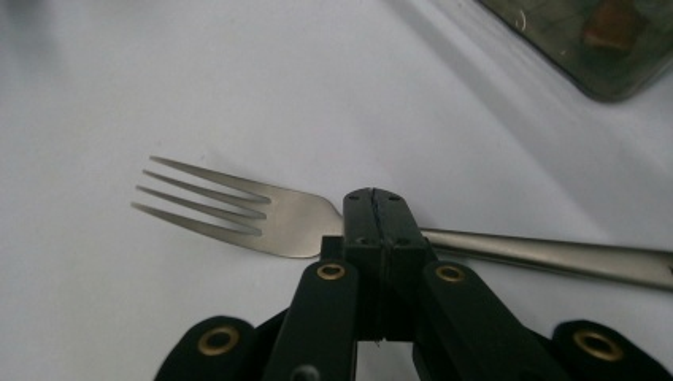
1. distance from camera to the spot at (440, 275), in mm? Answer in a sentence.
The distance from the camera to the spot at (440, 275) comes out to 68 mm.
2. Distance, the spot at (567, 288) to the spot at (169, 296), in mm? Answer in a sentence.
distance from the spot at (567, 288) to the spot at (169, 296) is roughly 125 mm
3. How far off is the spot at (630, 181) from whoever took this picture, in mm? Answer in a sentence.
From where the picture was taken, the spot at (630, 181) is about 108 mm away.
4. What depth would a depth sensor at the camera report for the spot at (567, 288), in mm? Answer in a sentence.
The distance between the lens and the spot at (567, 288) is 99 mm.
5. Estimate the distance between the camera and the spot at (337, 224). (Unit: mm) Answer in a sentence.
From the lens, the spot at (337, 224) is about 99 mm away.
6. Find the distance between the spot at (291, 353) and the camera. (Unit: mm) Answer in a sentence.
Looking through the camera, the spot at (291, 353) is about 49 mm away.
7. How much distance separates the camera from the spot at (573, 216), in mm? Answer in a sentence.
The scene depth at the spot at (573, 216) is 107 mm.
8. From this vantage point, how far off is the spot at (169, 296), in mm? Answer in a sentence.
The spot at (169, 296) lies at roughly 116 mm from the camera.
